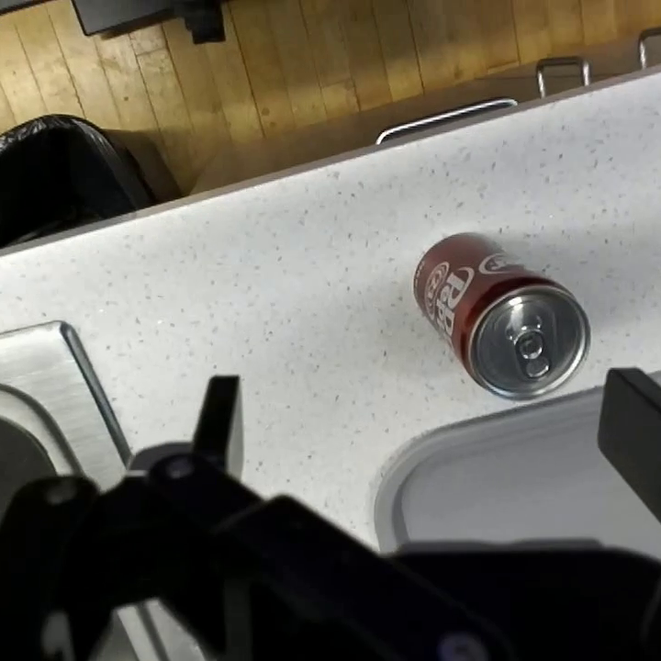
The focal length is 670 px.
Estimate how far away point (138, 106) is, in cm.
124.1
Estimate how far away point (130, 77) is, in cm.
122.0
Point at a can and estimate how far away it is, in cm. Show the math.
Pixel: (504, 313)
Edge pixels: (464, 365), (528, 270)
Size in pixels = √((528 - 464)² + (365 - 270)²) = 115 px
True size ≈ 5.3 cm
Distance = focal length · true size / size in pixels = 670 · 5.3 / 115 = 30.9 cm
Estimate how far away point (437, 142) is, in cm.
37.7
